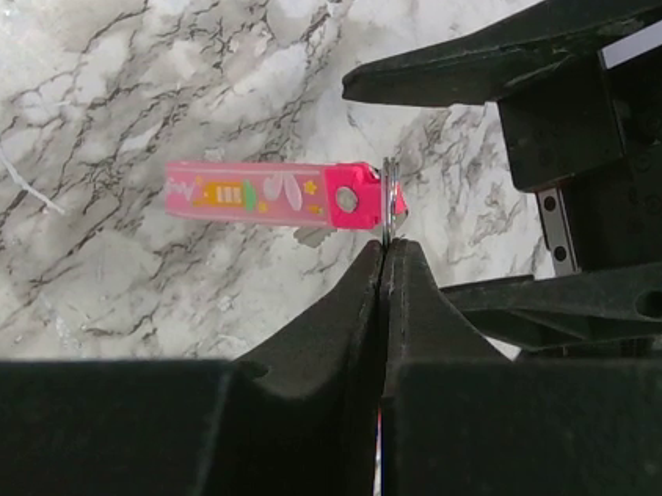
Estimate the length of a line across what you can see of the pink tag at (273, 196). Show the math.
True span ~ 1.8 cm
Edge pixels: (273, 223), (274, 163)
Span in the image = sqrt((274 - 273)**2 + (223 - 163)**2) = 60 px
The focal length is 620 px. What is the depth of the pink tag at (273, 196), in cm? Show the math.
Depth = focal length * true span / span in the image = 620 * 1.8 / 60 = 18.6 cm
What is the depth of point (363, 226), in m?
0.170
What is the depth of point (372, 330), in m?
0.091
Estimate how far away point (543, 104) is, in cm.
23.3
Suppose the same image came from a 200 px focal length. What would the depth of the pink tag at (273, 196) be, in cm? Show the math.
Depth = focal length * true span / span in the image = 200 * 1.8 / 60 = 6.0 cm
